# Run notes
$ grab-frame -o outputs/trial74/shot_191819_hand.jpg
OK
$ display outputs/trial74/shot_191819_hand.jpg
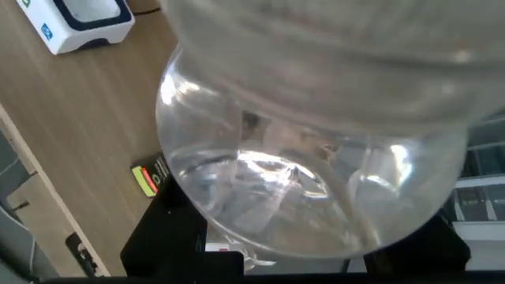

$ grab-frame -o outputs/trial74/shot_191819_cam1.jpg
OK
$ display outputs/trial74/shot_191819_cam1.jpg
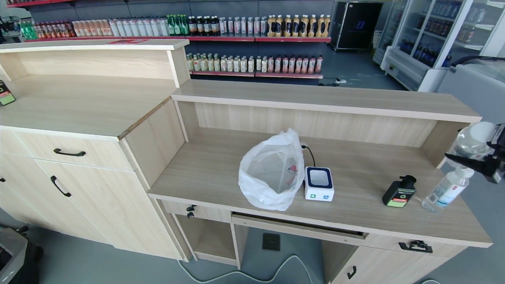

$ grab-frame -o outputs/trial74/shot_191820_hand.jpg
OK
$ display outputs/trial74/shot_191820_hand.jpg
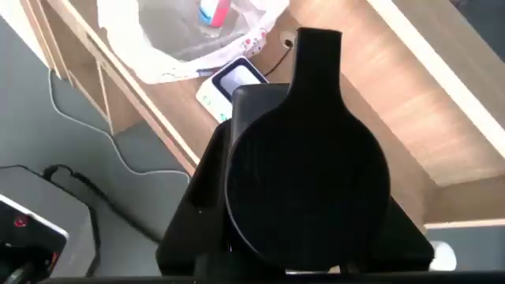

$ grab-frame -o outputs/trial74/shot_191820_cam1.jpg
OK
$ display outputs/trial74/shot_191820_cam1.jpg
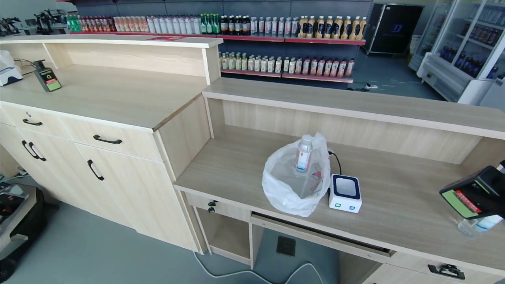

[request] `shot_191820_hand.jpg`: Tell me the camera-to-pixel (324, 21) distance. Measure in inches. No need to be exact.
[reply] 22 inches
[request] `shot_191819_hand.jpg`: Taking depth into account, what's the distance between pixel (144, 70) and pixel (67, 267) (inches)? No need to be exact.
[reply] 16 inches
